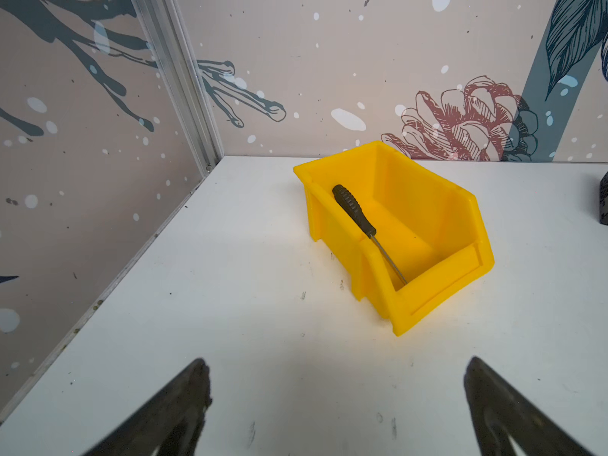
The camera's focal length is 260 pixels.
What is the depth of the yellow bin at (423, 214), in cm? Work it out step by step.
Actual size ≈ 18.4 cm
Opposite edges: (345, 151), (450, 295)
Size in the image = √((450 − 345)² + (295 − 151)²) = 178 px
Depth = focal length × actual size ÷ size in the image = 260 × 18.4 ÷ 178 = 26.9 cm
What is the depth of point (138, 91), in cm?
36.7
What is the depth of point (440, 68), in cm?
40.2
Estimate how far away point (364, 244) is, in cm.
19.6
